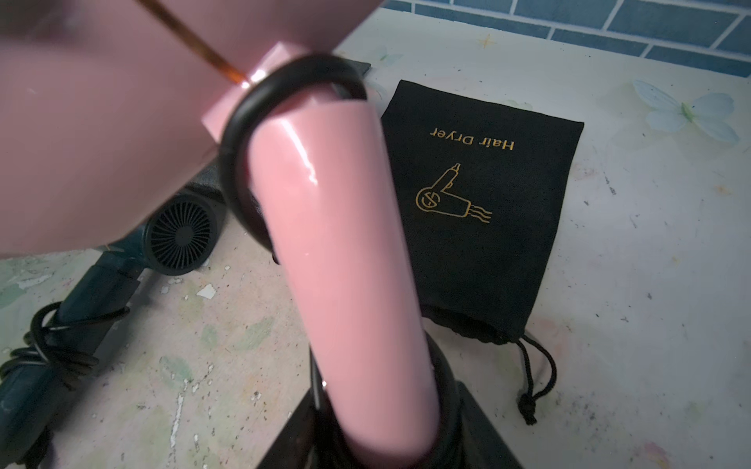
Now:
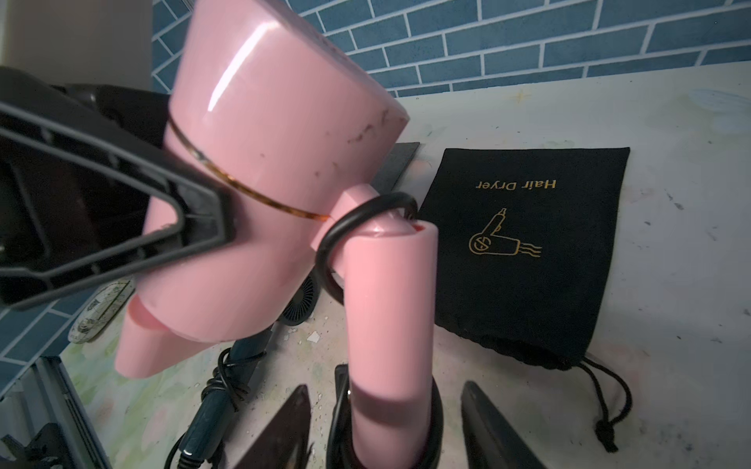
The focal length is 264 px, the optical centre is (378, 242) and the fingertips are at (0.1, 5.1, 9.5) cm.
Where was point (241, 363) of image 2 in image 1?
[79, 326]
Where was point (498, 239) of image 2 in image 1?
[448, 197]
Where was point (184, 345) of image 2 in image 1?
out of view
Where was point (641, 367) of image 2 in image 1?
[564, 342]
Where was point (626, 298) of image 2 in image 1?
[559, 274]
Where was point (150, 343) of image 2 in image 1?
out of view
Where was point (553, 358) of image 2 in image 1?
[491, 332]
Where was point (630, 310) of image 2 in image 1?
[561, 286]
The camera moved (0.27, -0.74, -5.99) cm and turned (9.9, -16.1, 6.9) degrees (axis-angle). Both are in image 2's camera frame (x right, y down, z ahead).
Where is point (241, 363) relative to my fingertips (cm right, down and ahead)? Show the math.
In image 1: (79, 326)
Lens distortion: small
Without the rotation = (79, 326) rotated by (-9.9, 16.1, -6.9) degrees = (208, 381)
Shift in x = 208 - 241 = -33 px
Pixels from centre = 208 - 378 = -170 px
Depth = (focal length * move right - pixels from centre * move ahead) / shift = (264 * 0.27 - (-170) * (-5.99)) / (-33) = (71.28 - 1018.3) / (-33) = -947.02 / (-33) = 28.7 cm
Right of the camera ~ -14.9 cm
Down from the camera ~ 12.3 cm
From the fingertips = (right, down, depth) - fingertips = (-14.9, 12.3, 28.7) - (0.1, 5.1, 9.5) = (-15.0, 7.2, 19.2) cm
Is that point where the fingertips would close? no
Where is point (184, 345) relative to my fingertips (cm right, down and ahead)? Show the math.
In image 1: out of view, so can't triangulate
Depth ~ 11.4 cm
Right of the camera ~ -8.4 cm
Down from the camera ~ 4.1 cm
From the fingertips = (right, down, depth) - fingertips = (-8.4, 4.1, 11.4) - (0.1, 5.1, 9.5) = (-8.5, -1.0, 1.9) cm
Is that point where the fingertips would close? no
